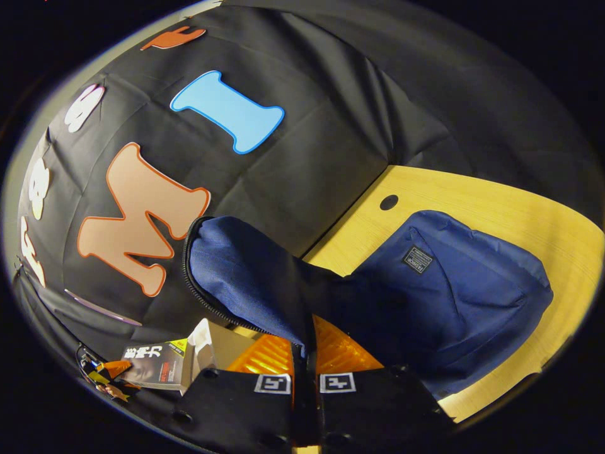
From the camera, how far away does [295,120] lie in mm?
329

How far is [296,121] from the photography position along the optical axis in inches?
12.96

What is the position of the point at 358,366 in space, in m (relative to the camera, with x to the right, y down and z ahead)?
(0.029, 0.079, 0.067)

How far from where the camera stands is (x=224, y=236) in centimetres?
11.3

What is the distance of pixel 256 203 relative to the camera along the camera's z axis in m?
0.38

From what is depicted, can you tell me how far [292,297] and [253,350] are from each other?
49mm

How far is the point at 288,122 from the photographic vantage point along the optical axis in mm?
326

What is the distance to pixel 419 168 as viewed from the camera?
1.256 ft

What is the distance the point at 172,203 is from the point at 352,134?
1.389 feet

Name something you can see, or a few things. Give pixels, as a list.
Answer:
- bag (463, 302)
- table (507, 202)
- book (161, 366)

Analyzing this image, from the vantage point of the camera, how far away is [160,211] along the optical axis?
0.30m

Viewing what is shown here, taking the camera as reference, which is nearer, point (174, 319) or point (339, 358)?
point (339, 358)

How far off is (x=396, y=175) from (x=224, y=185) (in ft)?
1.31

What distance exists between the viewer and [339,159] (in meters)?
0.40

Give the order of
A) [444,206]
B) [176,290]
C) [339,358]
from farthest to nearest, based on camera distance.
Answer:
1. [176,290]
2. [444,206]
3. [339,358]

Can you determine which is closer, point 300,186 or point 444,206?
point 444,206

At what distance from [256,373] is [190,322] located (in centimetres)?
54.1

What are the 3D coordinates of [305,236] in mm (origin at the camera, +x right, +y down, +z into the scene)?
(7, 25, 459)
